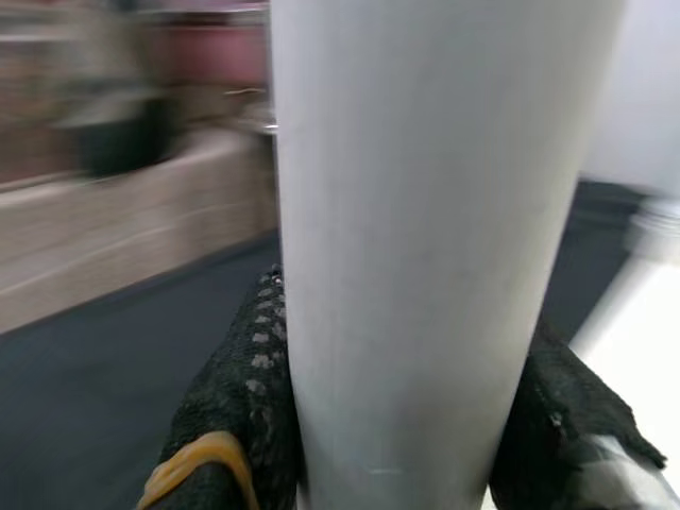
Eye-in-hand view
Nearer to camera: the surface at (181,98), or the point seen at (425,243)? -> point seen at (425,243)
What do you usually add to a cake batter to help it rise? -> Baking powder
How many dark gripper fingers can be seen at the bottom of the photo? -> Two dark gripper fingers can be seen.
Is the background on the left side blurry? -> Yes, the background on the left is blurry.
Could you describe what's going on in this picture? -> A smooth, pale grey cylinder fills the middle of the view, with a dark, textured gripper finger on each side of it. Behind it is a dark surface, with a blurry beige ledge and a dark object at the left. Something bright white stands at the right edge.
